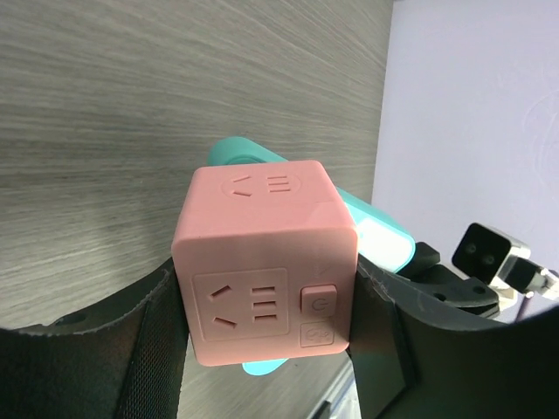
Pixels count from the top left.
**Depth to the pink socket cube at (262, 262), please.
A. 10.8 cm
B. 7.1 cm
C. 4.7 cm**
A. 10.8 cm

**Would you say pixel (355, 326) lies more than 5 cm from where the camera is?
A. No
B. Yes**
B. Yes

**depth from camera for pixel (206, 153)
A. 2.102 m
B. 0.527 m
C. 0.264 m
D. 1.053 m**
C. 0.264 m

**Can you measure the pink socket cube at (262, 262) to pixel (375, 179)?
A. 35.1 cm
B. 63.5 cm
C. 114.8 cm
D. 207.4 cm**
B. 63.5 cm

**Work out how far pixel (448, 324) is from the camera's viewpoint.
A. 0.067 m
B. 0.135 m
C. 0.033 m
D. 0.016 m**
A. 0.067 m

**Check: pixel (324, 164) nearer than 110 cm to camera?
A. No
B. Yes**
B. Yes

